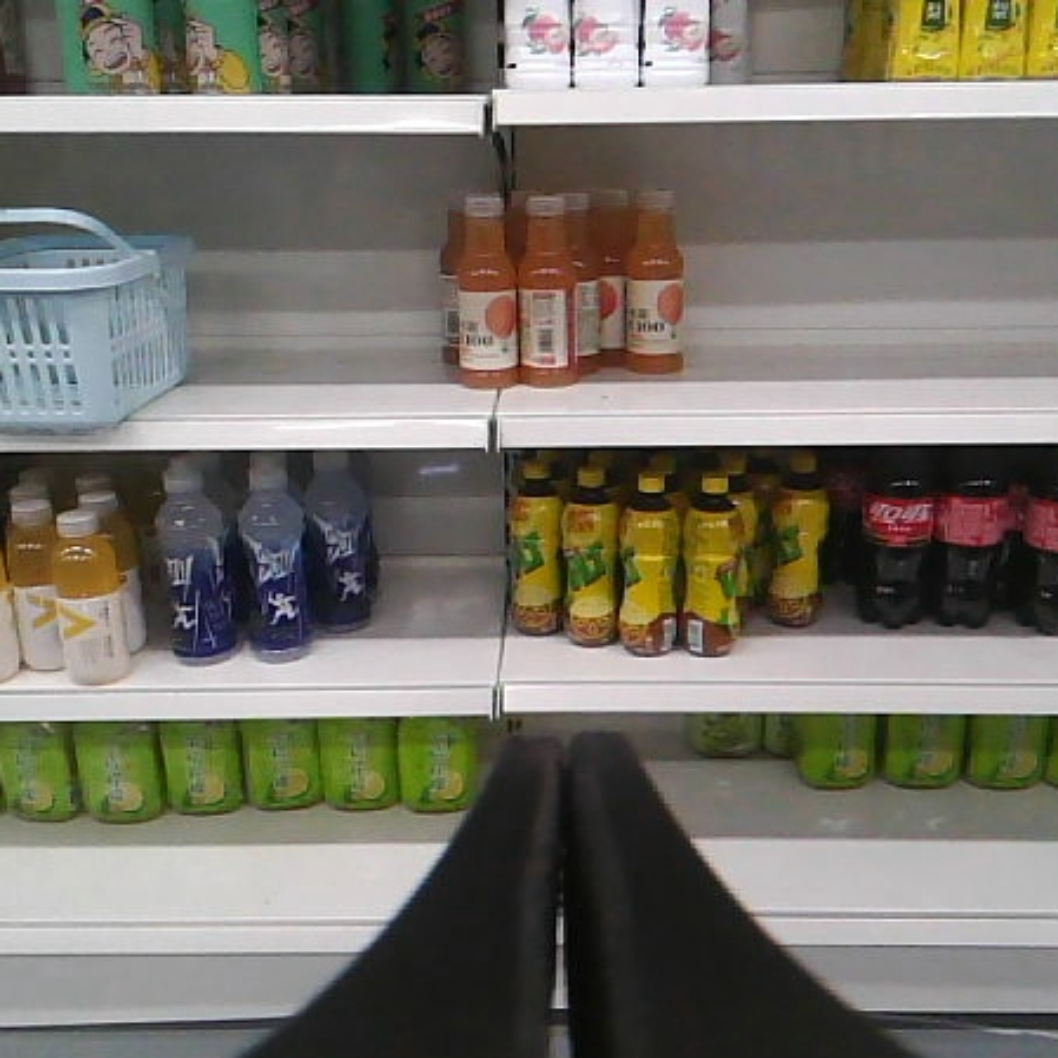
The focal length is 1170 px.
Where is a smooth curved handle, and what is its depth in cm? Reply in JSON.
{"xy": [62, 217], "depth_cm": 102.4}
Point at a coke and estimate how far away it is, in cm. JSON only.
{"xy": [901, 488], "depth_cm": 131.2}
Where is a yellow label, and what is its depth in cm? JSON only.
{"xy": [922, 45], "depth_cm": 111.0}
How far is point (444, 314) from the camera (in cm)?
135.5
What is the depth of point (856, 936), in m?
1.27
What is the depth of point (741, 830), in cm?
141.4
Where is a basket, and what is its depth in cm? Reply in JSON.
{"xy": [57, 328], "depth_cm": 105.8}
